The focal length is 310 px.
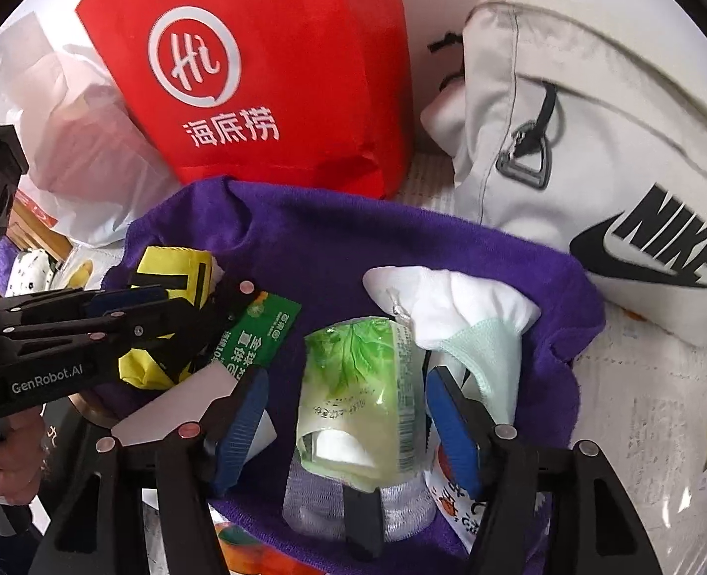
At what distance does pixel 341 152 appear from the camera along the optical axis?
0.612 ft

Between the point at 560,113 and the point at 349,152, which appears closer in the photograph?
the point at 560,113

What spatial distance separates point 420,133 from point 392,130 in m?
0.076

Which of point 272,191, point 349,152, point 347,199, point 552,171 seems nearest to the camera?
point 552,171

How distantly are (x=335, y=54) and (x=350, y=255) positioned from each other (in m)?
0.136

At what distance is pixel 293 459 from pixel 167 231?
220 mm

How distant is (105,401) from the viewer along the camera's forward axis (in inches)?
5.67

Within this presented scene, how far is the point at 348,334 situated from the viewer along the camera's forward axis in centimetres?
14.7

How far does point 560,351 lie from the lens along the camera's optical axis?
0.425 ft

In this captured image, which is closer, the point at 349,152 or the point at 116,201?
the point at 349,152

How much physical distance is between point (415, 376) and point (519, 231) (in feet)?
0.381

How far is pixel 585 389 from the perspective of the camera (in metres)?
0.143

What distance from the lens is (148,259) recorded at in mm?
195

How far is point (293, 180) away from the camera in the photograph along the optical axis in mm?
222

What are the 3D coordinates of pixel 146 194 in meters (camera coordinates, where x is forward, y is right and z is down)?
(0.266, -0.227, -0.103)

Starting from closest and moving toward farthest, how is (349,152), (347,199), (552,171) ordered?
(552,171), (349,152), (347,199)

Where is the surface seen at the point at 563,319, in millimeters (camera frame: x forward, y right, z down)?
(140, 117, 17)

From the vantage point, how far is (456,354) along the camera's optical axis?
0.378ft

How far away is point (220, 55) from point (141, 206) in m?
0.208

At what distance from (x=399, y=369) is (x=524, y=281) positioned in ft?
0.336

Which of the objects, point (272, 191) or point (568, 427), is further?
point (272, 191)

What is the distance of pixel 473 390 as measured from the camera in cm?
10.5

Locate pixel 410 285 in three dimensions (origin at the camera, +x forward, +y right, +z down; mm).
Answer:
(152, 29, -1)
